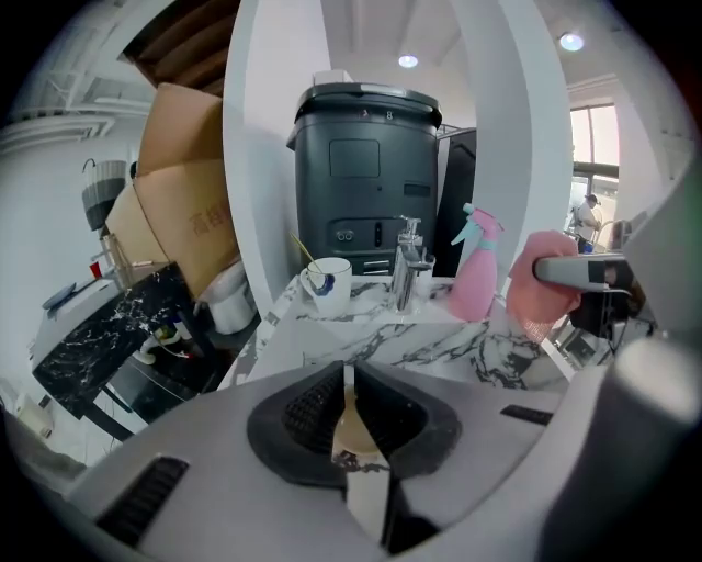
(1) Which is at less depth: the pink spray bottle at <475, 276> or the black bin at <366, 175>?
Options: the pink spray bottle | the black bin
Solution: the pink spray bottle
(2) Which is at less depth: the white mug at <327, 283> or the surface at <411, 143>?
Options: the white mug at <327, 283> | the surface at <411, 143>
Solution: the white mug at <327, 283>
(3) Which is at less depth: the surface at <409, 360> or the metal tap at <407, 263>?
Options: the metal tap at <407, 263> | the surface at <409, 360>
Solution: the metal tap at <407, 263>
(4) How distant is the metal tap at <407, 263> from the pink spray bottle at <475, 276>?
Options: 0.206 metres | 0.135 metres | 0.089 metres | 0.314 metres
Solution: 0.135 metres
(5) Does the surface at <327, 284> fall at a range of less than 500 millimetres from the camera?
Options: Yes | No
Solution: Yes
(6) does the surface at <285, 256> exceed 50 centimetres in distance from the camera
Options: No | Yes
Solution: Yes
